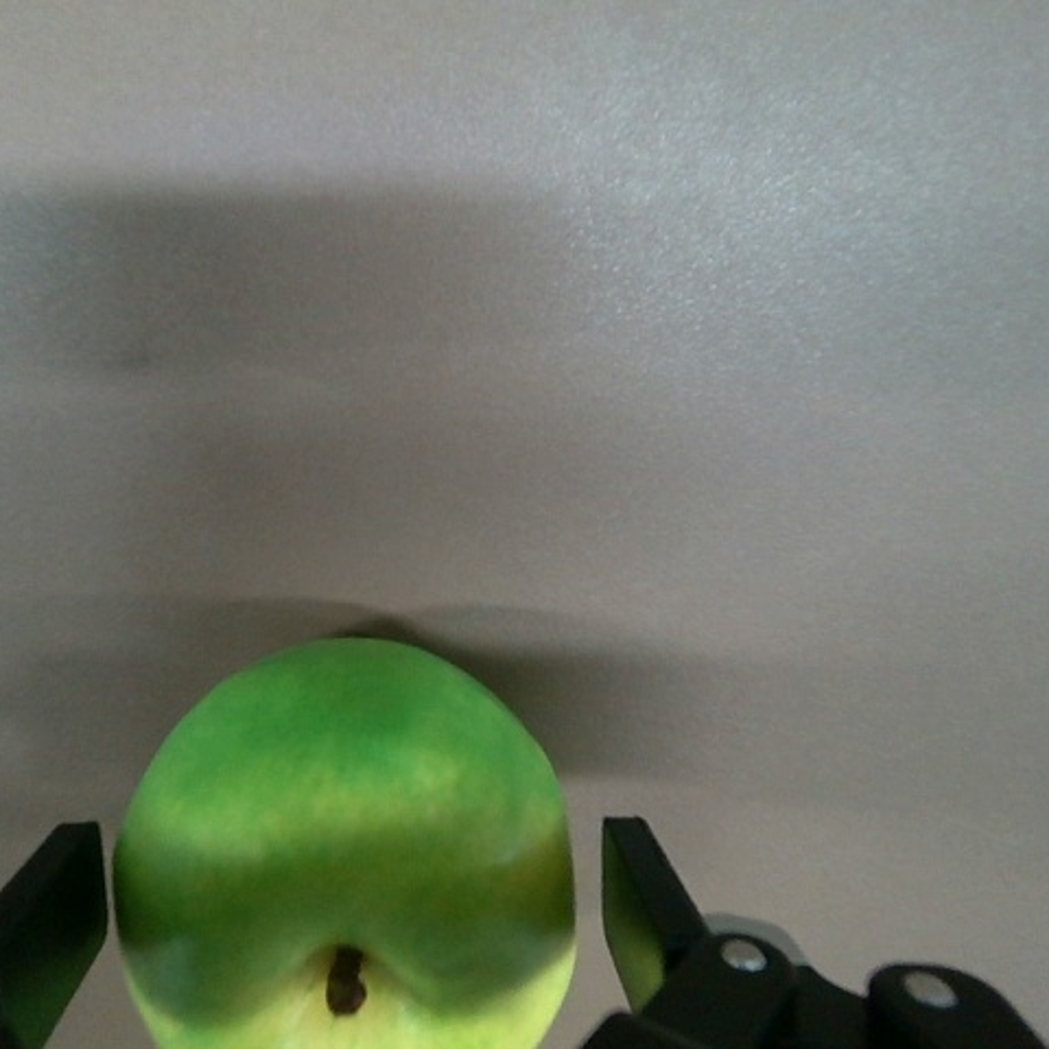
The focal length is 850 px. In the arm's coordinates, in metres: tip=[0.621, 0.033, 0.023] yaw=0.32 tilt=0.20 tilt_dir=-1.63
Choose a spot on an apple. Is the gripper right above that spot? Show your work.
Apple: pixel (344, 873)
Going straight down, the gripper lands at: (353, 835)
Gap right in the picture ≈ 0.004 m
Gap up in the picture ≈ 0.023 m (measured parallel to the ground, though from here the point appears below the landing spot)
Picture right, in the arm's axes = (cos(yaw), sin(yaw)) = (cos(0.32), sin(0.32)) = (0.949, 0.315)
Picture up, in the arm's axes = (-sin(yaw), cos(yaw)) = (-0.315, 0.949)
Move = gap right * picture right + gap up * picture up = 0.004 * (0.949, 0.315) + 0.023 * (-0.315, 0.949) = (-0.003, 0.023) m
Target = tip + move = (0.621, 0.033) + (-0.003, 0.023) = (0.618, 0.056) m
Length of the move = sqrt((-0.003)^2 + 0.023^2) = 0.023 m
Lined up (within 0.02 m)? 0.023 >= 0.02, so no
